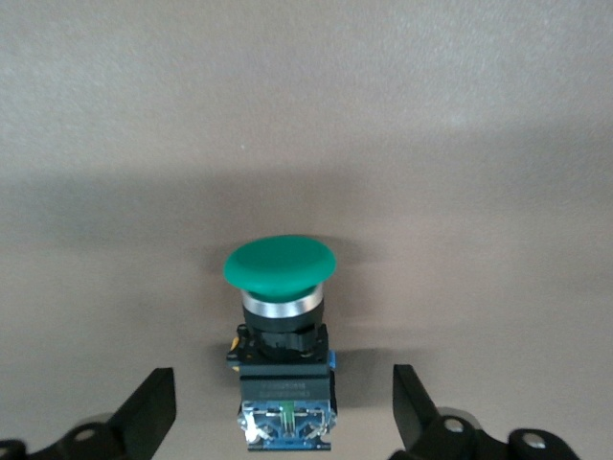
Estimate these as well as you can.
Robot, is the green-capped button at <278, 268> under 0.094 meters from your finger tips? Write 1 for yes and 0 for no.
1
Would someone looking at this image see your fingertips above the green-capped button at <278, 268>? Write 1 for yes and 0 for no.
0
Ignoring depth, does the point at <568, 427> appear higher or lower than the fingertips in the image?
lower
